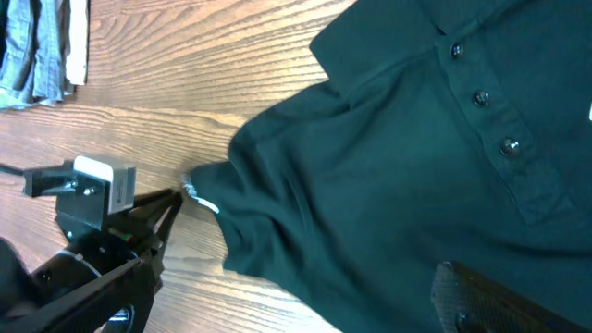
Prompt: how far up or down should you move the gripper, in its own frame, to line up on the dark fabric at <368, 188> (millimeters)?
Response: down: 52

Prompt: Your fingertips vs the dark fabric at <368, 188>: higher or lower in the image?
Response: lower

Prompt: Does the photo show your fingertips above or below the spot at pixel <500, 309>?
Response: above

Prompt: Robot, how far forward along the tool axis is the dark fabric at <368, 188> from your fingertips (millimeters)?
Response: 153

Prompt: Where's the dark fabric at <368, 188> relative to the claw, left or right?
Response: right

